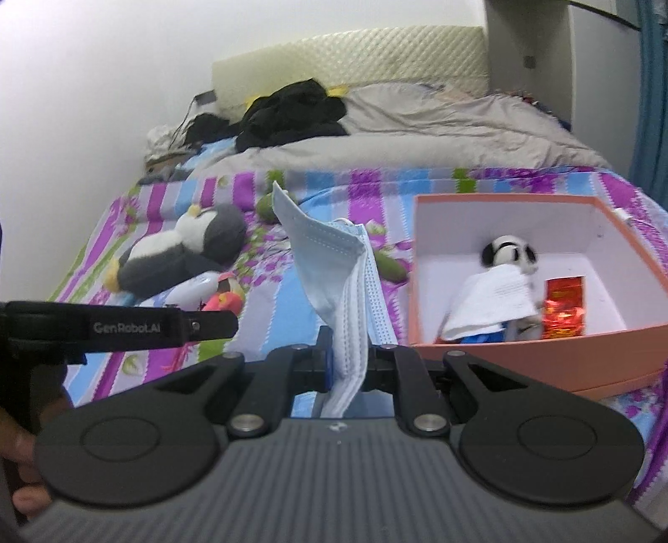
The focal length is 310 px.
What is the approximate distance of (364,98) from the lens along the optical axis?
1.077 m

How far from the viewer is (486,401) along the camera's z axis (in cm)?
6.6

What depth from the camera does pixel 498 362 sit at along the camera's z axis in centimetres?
22.9

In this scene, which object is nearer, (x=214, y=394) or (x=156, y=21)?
(x=214, y=394)

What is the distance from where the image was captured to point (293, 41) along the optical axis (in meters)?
1.586

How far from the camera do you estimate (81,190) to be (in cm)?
114.9

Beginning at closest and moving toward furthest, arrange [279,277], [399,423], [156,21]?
[399,423] → [279,277] → [156,21]

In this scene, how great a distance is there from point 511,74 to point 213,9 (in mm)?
2090

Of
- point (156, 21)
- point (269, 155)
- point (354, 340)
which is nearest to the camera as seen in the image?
point (354, 340)

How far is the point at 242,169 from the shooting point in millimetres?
819

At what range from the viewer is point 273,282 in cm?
54.3

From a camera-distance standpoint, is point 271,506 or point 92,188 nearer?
point 271,506

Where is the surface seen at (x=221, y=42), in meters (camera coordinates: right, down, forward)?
(-0.777, -1.553, 1.605)

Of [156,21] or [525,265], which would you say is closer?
[525,265]

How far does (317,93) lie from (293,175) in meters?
0.578

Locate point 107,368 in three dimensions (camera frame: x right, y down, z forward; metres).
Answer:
(-0.390, 0.170, 0.414)

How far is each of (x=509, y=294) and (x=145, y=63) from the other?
7.826 feet

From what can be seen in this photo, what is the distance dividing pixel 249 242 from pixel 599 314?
666 millimetres

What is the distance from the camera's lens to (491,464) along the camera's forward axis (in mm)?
45

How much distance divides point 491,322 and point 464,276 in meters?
0.170

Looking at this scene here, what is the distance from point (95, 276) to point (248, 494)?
926 mm

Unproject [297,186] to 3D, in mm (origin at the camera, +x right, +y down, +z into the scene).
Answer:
(-95, -218, 783)

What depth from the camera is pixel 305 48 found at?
159.7 cm
